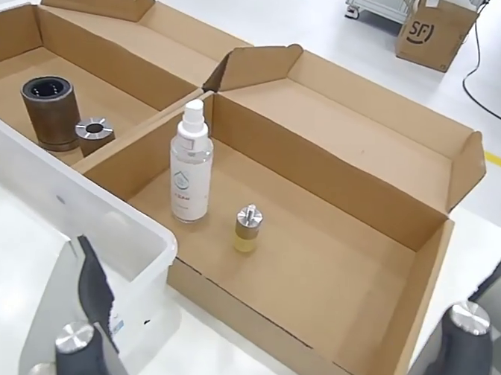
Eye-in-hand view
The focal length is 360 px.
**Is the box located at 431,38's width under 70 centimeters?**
yes

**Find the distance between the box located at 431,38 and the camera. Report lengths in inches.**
The box located at 431,38 sits about 84.3 inches away.

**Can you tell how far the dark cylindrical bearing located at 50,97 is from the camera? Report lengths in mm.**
369 millimeters or so.

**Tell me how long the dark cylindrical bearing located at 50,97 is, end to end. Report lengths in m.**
0.084 meters, roughly.

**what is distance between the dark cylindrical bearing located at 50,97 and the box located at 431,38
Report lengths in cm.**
About 230.5 centimeters.

